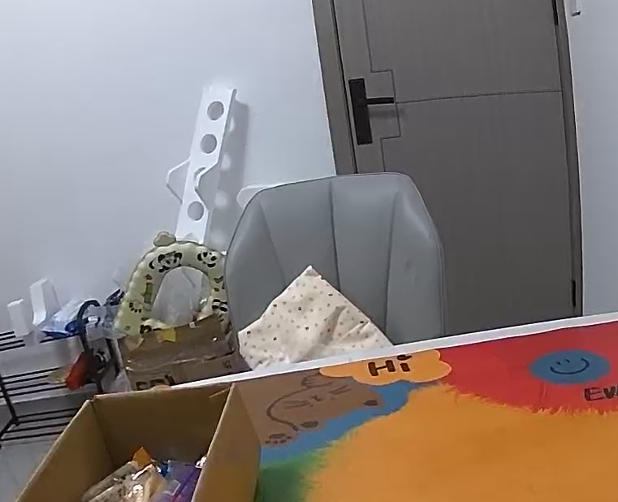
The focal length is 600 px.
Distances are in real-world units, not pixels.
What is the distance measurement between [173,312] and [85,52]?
1.03 meters

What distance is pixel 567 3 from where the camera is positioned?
75.39 inches

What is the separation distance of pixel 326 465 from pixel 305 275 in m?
0.77

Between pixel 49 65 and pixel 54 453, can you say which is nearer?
pixel 54 453

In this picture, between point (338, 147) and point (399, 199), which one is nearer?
point (399, 199)

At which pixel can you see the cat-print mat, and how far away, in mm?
(459, 478), 492 mm

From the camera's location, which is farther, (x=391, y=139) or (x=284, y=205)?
(x=391, y=139)

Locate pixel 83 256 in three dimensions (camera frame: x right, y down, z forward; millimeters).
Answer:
(-879, -7, 2261)

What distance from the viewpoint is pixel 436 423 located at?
0.59m

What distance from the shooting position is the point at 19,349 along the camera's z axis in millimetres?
2366

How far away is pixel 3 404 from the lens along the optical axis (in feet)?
7.97

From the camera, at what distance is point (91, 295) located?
2.29 m

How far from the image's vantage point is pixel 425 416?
610 millimetres

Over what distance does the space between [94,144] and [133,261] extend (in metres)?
0.47

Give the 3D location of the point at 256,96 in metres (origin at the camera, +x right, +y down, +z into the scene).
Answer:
(-0.194, -0.551, 2.111)

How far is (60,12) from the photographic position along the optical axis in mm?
2052

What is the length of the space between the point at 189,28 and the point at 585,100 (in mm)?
1395

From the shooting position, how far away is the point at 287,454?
1.917 ft
